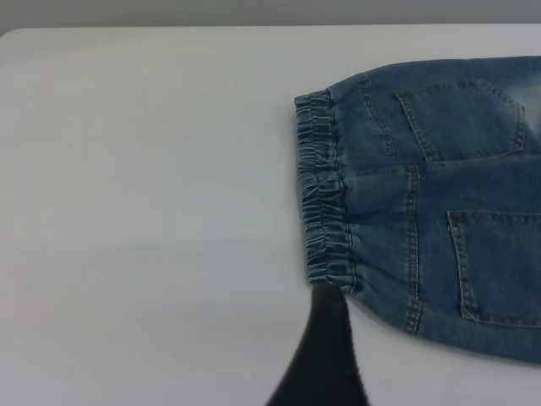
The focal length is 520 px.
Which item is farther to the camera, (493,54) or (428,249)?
(493,54)

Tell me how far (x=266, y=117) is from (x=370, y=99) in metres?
0.121

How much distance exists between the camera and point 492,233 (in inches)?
18.97

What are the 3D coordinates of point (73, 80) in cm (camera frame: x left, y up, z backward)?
(24.9, 15.8, -64.4)

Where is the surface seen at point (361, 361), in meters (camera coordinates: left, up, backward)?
(-0.072, -0.129, -0.440)

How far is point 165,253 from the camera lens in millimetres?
502

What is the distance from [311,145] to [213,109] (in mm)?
134

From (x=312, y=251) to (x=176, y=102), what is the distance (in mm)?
264

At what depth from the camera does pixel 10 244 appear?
19.99 inches

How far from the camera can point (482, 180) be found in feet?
1.702

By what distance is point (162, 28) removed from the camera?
704 mm

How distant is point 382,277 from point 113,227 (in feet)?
0.874

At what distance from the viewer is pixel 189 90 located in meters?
0.632

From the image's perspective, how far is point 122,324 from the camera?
1.510ft

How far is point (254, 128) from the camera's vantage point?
59.6 centimetres

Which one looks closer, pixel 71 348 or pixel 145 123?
pixel 71 348

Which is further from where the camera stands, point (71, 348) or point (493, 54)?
point (493, 54)

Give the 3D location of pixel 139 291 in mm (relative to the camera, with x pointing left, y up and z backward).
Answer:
(125, -76, -478)

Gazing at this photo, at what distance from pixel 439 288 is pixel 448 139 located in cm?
17.1

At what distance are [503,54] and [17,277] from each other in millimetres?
617

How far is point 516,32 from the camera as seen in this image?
693 millimetres
